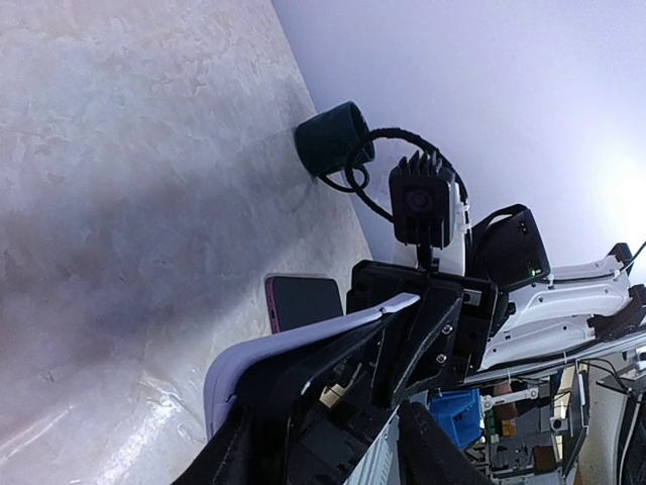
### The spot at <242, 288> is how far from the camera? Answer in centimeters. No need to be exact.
29

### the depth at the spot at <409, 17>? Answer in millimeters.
540

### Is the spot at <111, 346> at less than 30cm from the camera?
Yes

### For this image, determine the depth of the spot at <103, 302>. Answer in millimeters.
171

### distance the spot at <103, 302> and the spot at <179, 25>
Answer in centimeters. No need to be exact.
27

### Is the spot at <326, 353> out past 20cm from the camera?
No

